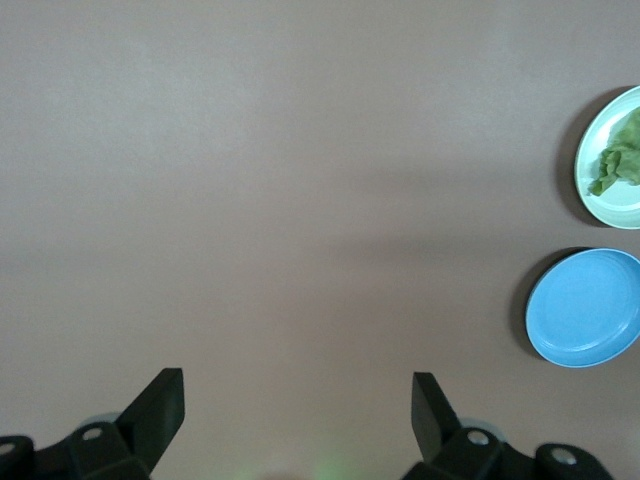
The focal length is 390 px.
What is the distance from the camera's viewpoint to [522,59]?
1.674ft

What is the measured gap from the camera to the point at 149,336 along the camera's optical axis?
585 mm

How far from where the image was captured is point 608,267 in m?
0.587

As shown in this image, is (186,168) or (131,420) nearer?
(131,420)

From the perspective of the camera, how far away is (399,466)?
0.674 meters

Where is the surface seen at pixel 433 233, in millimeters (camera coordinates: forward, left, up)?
(567, -161, 16)

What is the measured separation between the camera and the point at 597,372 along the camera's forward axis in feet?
2.118

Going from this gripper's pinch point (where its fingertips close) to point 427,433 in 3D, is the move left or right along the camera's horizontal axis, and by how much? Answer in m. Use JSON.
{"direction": "right", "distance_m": 0.045}

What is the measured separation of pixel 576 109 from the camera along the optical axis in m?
0.531

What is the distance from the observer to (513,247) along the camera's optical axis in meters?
0.579

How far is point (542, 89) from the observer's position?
0.522 meters

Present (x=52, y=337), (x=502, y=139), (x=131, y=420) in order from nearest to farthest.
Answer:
(x=131, y=420), (x=502, y=139), (x=52, y=337)

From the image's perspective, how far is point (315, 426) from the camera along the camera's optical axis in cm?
64.3

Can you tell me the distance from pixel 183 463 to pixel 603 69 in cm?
87.3

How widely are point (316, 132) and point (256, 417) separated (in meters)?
0.459

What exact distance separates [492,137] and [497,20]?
147mm

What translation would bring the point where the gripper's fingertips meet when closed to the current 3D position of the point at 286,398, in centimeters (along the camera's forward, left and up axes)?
(46.2, 4.9, -18.8)

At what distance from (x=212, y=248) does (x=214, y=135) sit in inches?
6.17

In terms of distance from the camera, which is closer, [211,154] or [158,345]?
[211,154]

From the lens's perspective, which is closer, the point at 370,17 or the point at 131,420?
the point at 131,420

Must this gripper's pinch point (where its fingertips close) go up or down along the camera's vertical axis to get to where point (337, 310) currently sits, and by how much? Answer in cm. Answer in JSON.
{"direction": "down", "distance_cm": 3.8}

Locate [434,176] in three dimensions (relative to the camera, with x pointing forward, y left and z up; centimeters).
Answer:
(54.5, -15.7, 9.5)

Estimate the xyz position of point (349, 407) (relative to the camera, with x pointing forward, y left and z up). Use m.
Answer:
(0.636, -0.043, -0.269)

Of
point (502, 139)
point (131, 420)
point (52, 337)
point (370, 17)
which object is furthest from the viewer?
point (52, 337)

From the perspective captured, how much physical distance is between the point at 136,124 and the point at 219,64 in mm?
135

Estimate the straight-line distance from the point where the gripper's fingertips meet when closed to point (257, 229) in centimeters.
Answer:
40.5

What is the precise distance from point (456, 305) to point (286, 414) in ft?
1.071
